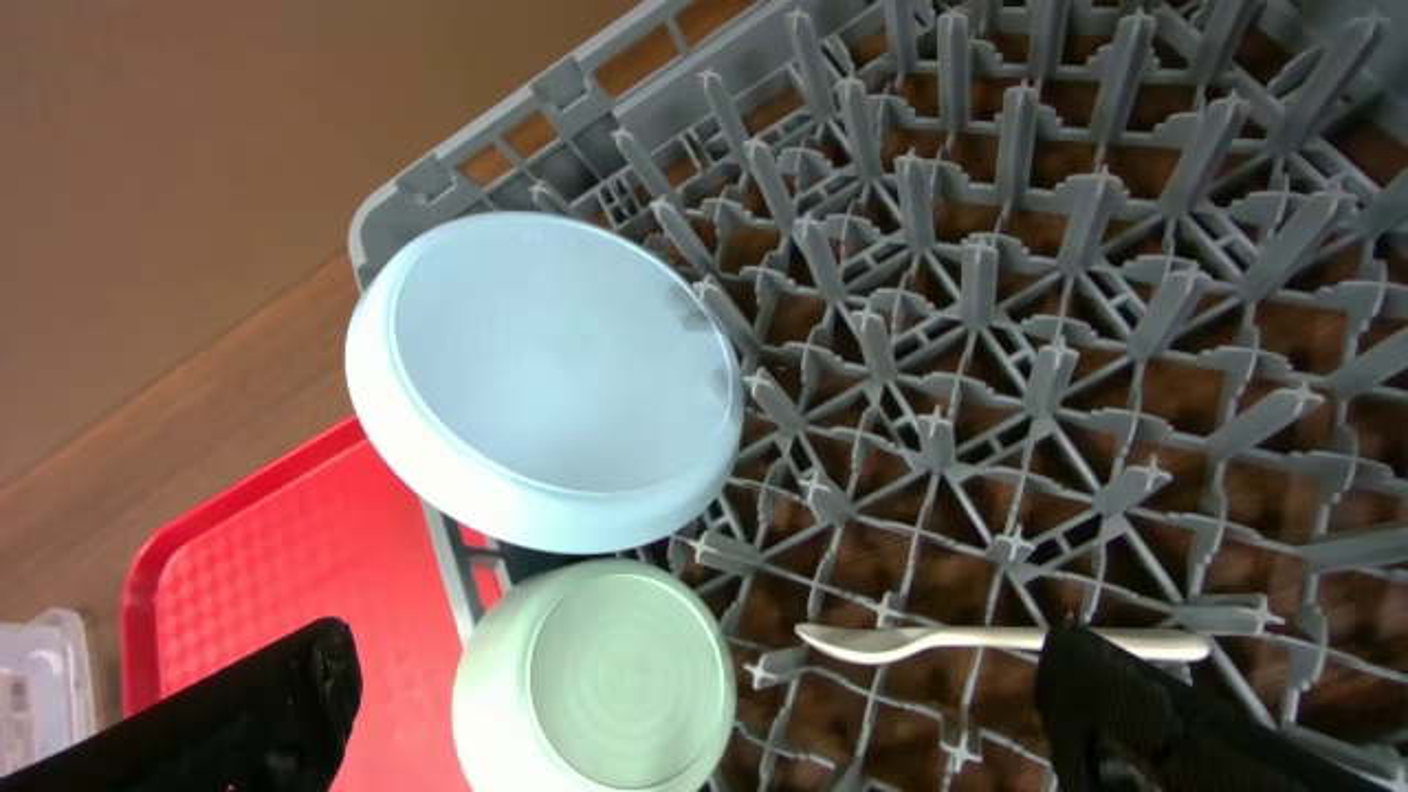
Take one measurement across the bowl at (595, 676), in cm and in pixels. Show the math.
True size ≈ 11.1 cm
Edge pixels: (456, 675), (733, 675)
Apparent size = 733 − 456 = 277 px
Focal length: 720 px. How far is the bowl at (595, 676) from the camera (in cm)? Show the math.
Distance = focal length × true size / apparent size = 720 × 11.1 / 277 = 28.9 cm
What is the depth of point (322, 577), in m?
0.47
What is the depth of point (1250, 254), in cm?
32.6
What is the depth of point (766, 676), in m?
0.34
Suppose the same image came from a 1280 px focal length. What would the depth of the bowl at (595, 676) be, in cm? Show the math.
Distance = focal length × true size / apparent size = 1280 × 11.1 / 277 = 51.3 cm
